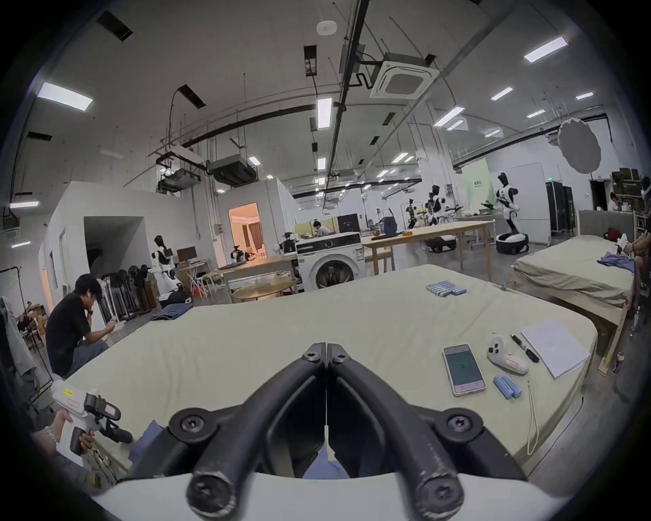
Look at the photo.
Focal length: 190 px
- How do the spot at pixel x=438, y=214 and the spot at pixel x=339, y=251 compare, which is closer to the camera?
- the spot at pixel x=339, y=251
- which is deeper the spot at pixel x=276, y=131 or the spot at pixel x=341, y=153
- the spot at pixel x=341, y=153
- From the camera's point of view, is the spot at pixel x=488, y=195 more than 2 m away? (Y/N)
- Y
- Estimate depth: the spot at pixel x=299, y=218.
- 8.91 m
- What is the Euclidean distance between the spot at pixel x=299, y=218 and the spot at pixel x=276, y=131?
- 4.08 m
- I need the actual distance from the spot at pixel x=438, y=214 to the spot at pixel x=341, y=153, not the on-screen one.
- 6.65 m
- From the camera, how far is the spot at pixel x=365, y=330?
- 0.63 m
